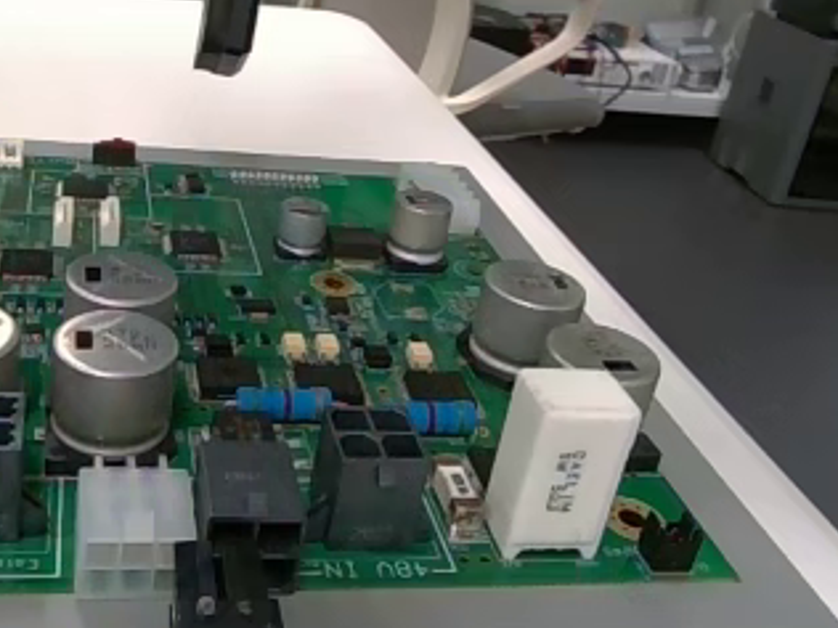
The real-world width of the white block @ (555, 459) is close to 0.6 inches.
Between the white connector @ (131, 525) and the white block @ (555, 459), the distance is 2.2 inches.
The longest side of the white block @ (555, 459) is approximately 1.0 inches.
